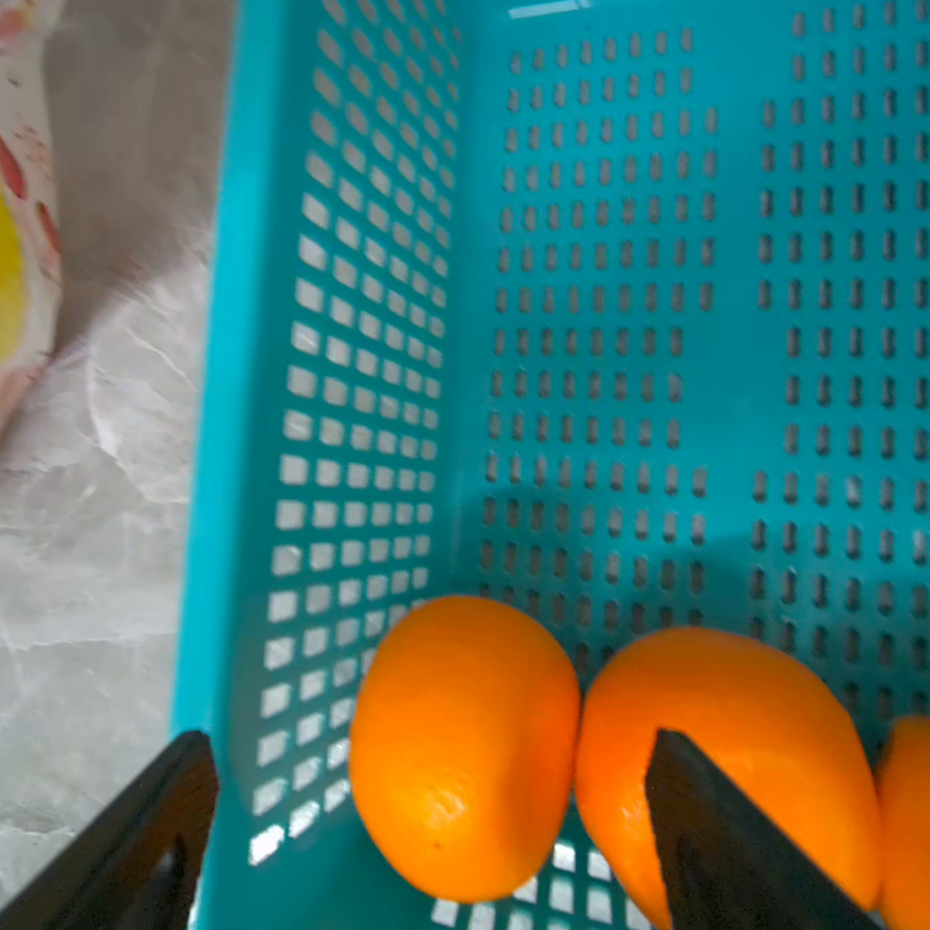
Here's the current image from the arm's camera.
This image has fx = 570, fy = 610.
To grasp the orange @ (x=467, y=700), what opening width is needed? For the orange @ (x=467, y=700), the width is 5.6 cm.
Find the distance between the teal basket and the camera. In camera coordinates, the teal basket has a depth of 19.7 cm.
